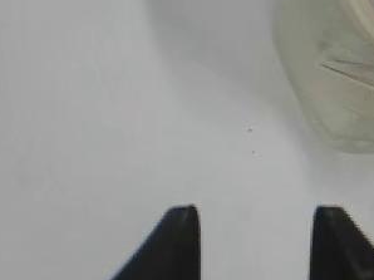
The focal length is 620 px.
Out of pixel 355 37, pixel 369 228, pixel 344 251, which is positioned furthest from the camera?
pixel 369 228

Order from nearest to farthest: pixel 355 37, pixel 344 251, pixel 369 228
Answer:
pixel 344 251
pixel 355 37
pixel 369 228

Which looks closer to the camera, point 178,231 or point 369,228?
point 178,231

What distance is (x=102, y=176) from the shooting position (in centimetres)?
45.1

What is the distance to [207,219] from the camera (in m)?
0.439

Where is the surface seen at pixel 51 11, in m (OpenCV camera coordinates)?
(-0.111, -0.106, 0.515)

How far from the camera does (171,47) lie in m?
0.503

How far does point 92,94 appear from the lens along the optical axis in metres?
0.481

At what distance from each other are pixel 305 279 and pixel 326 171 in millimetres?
82

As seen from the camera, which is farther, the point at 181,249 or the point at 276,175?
the point at 276,175

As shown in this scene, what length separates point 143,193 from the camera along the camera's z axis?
446 mm

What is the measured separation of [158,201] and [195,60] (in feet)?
0.402

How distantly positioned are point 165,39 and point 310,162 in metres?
0.156

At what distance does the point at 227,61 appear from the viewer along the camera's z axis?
0.498 metres

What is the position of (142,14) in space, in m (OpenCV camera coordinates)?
(-0.038, -0.106, 0.517)

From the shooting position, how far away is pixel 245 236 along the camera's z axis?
0.434 metres

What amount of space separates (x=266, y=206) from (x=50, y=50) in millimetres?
210

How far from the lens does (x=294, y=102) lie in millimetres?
484

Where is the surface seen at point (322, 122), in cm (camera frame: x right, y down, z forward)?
(10.0, -1.3, 45.1)

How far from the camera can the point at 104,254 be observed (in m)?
0.426

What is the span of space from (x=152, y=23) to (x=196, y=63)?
5.4cm

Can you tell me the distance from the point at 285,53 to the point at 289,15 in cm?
3.7
